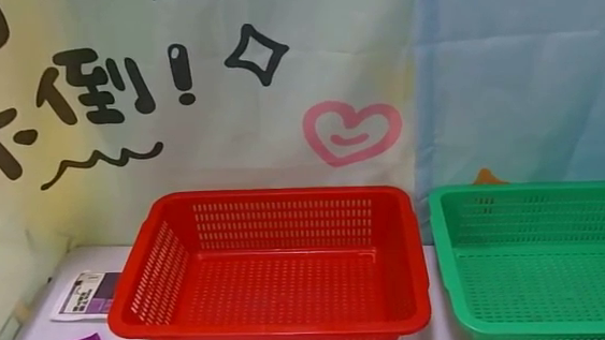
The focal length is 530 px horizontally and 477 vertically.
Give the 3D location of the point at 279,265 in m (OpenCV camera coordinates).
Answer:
(-0.032, 0.151, 0.743)

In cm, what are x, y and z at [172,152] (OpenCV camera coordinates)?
(-16.6, -2.4, 68.8)

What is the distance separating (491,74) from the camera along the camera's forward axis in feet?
1.963

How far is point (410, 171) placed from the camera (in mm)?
691

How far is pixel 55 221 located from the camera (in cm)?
73.5

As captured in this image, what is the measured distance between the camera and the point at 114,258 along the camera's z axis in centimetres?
77.3

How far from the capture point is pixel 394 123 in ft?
2.160

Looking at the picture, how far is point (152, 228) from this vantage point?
67.1 cm

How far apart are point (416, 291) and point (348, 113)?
0.247 m

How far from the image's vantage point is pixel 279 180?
29.08 inches

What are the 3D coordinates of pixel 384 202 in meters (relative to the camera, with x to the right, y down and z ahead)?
(0.111, 0.049, 0.710)

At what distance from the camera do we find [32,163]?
651 millimetres

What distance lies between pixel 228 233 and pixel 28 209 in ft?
0.839

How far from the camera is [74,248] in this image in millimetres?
801
